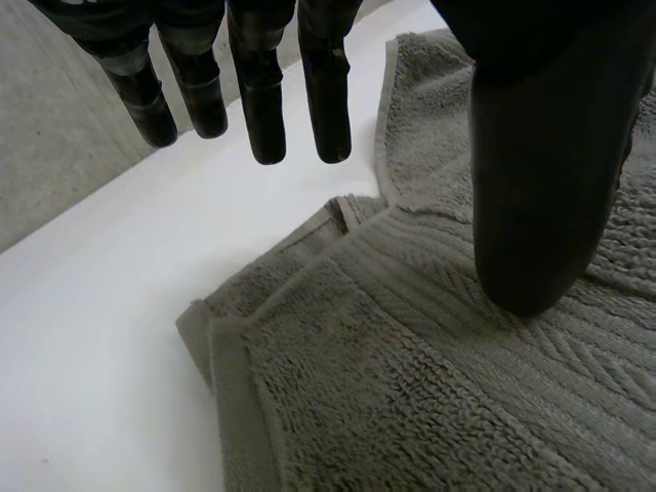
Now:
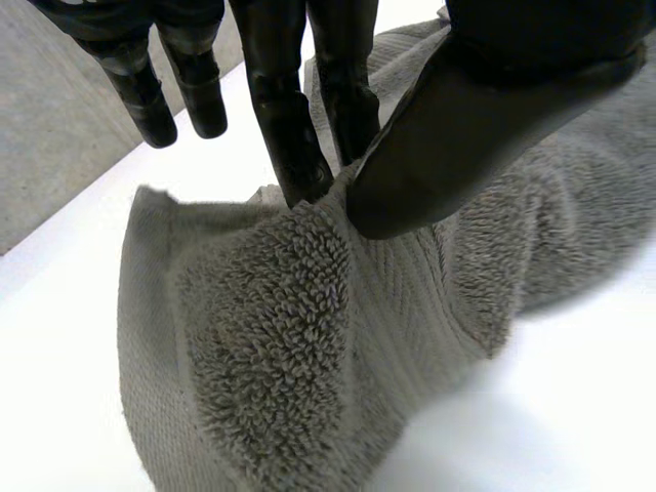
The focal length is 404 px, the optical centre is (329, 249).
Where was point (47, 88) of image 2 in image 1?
[43, 84]
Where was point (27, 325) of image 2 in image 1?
out of view
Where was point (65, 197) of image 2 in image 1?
[48, 213]
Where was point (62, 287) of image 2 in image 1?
[24, 325]
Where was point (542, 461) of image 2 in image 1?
out of view
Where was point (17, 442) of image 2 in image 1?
out of view
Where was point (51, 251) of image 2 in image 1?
[20, 277]
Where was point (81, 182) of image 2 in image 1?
[70, 197]
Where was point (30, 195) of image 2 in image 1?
[4, 207]
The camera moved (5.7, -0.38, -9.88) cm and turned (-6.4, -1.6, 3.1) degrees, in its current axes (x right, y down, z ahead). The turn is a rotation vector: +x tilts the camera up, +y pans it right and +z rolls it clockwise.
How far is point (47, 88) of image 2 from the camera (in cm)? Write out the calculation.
Same point in image 1: (43, 84)
Lens distortion: small
With the camera's turn undone = (43, 84) rotated by (6.4, 1.6, -3.1) degrees = (36, 49)
Shift in y = 49 − 88 = -39 px
Pixels from centre = 49 − 249 = -200 px
Depth = (focal length × move down − pixels from centre × move ahead) / shift = (404 × (-0.38) − (-200) × (-9.88)) / (-39) = (-153.52 − 1976) / (-39) = -2129.52 / (-39) = 54.6 cm
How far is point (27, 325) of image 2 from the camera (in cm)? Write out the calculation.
Same point in image 1: out of view, so can't triangulate
Estimated depth ≈ 38.4 cm
